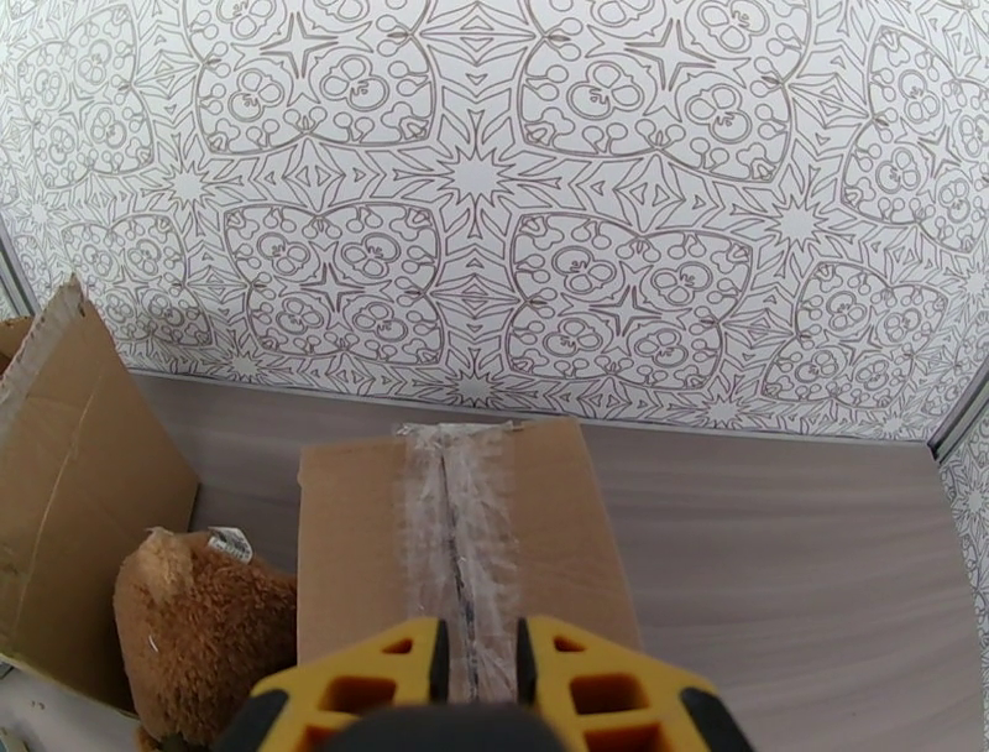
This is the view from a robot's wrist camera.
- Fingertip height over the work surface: 26 centimetres.
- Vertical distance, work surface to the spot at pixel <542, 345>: 6 centimetres.
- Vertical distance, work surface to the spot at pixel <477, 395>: 0 centimetres.
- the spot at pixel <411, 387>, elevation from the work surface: 0 centimetres.
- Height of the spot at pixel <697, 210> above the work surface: 21 centimetres.
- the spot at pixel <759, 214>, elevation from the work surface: 21 centimetres.
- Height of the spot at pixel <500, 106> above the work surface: 27 centimetres.
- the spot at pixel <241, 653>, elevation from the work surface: 11 centimetres.
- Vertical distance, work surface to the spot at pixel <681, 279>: 14 centimetres.
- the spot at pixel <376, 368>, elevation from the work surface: 2 centimetres.
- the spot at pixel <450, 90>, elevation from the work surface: 28 centimetres.
